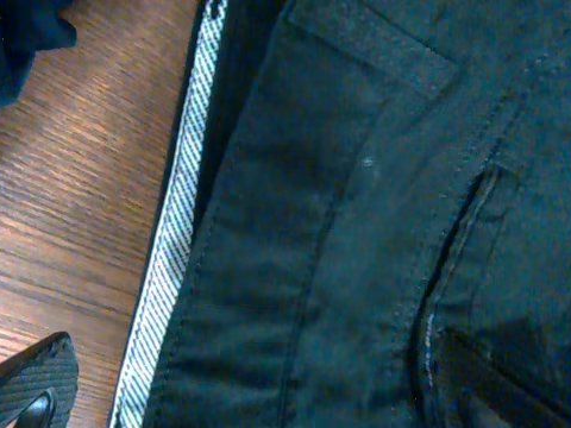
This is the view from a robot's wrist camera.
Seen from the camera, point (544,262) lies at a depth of 210 millimeters.
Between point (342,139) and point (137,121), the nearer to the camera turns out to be point (137,121).
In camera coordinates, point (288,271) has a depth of 157 millimeters.
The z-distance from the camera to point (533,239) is 203 millimeters.
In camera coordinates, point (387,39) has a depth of 151 millimeters.
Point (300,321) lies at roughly 163 millimeters from the camera.
